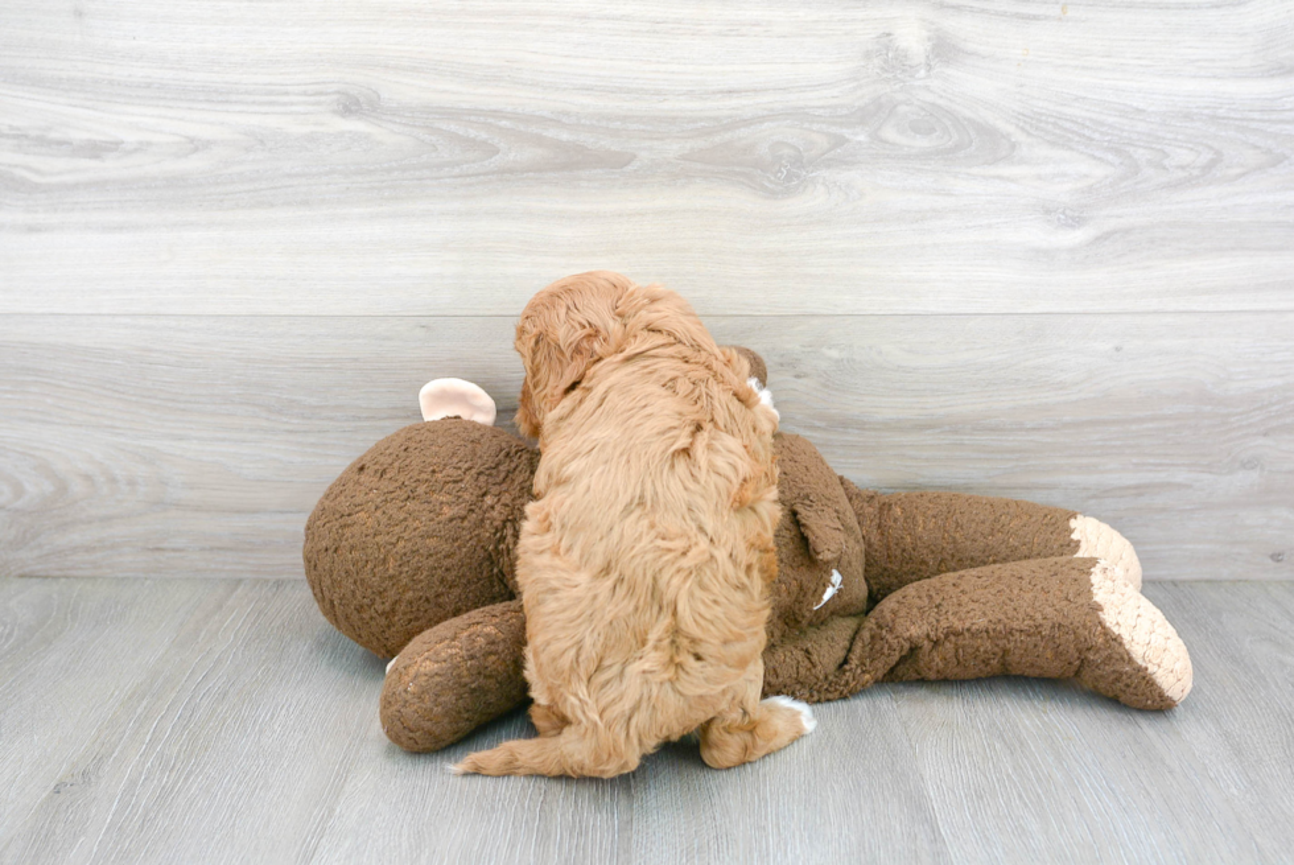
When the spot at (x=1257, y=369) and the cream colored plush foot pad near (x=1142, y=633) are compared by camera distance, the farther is the spot at (x=1257, y=369).
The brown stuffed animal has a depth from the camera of 76cm.
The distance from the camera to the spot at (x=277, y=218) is 83cm.
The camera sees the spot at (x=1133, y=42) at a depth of 79cm.
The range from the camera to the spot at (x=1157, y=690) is 73cm.
